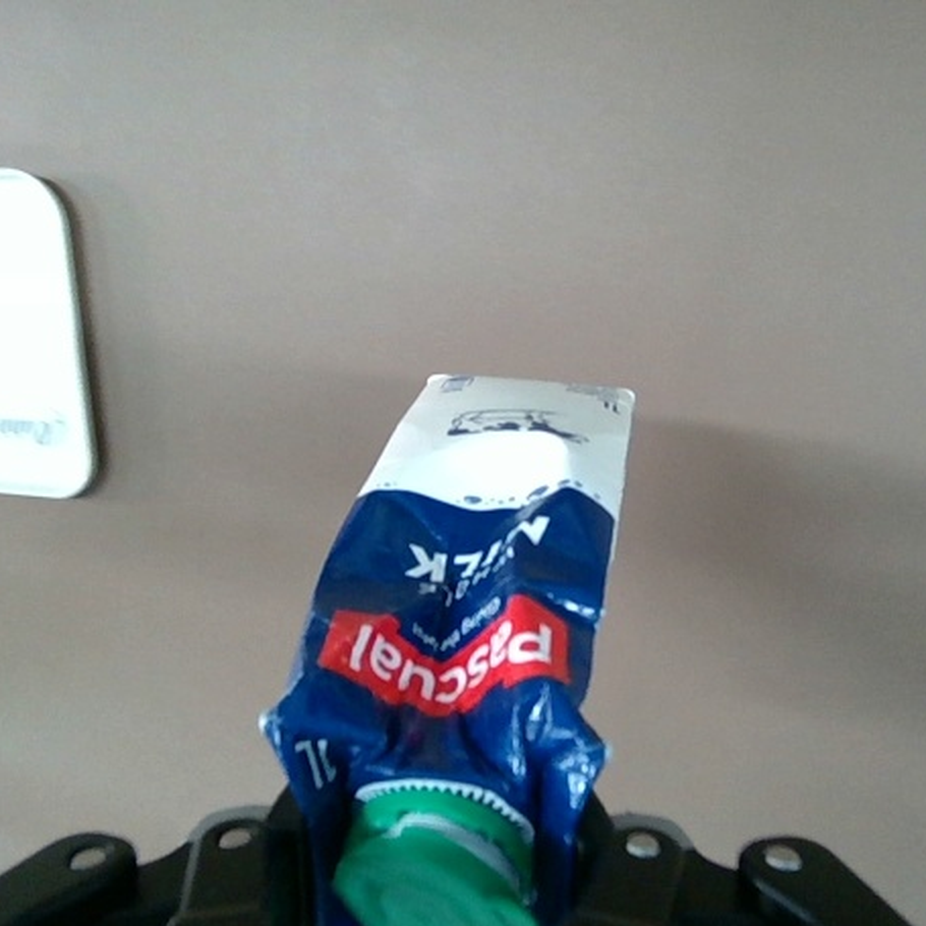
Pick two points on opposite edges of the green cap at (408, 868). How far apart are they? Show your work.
True size ~ 2.9 cm
Edges: (345, 848), (525, 905)
Size in the image = sqrt((525 - 345)**2 + (905 - 848)**2) = 189 px
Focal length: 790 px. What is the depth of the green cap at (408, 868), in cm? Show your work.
Distance from the camera = focal length * true size / size in the image = 790 * 2.9 / 189 = 12.1 cm
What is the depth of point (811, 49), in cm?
39.0
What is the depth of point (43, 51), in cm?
49.0
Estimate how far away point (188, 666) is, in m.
0.587
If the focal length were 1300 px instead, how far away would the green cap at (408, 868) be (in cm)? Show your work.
Distance from the camera = focal length * true size / size in the image = 1300 * 2.9 / 189 = 19.9 cm
